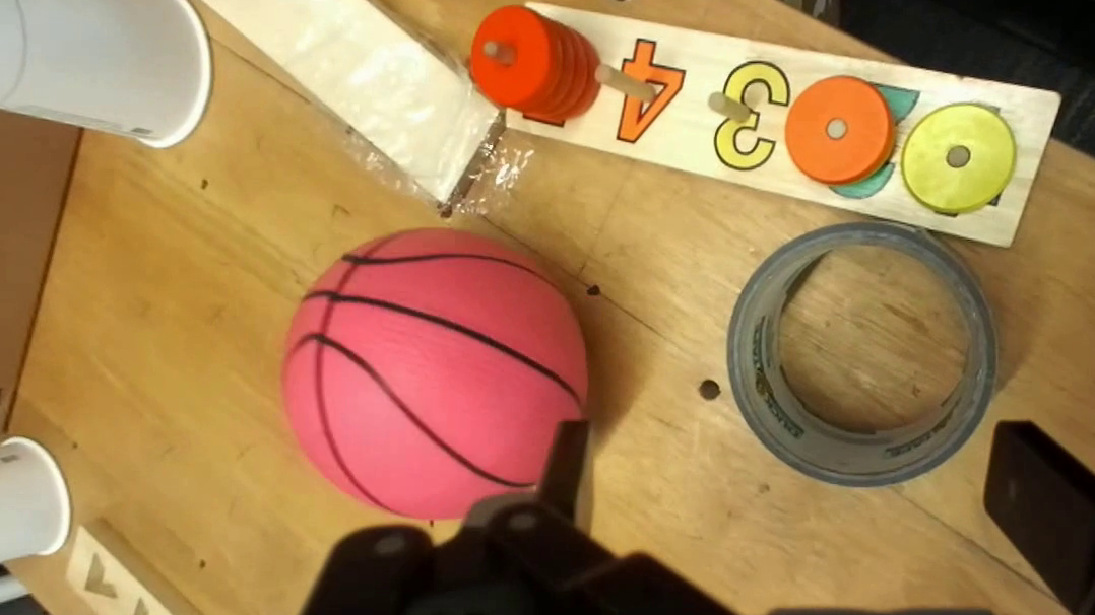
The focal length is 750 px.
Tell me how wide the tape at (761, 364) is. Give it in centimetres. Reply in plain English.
A grasp on the tape at (761, 364) requires a jaw opening of about 8.9 centimetres.

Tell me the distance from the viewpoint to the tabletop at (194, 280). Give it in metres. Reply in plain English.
In this image, the depth of the tabletop at (194, 280) is roughly 0.447 metres.

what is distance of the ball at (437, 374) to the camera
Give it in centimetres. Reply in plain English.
The camera is separated from the ball at (437, 374) by 25.9 centimetres.

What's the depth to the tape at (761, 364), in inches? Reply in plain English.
The depth of the tape at (761, 364) is 11.4 inches.

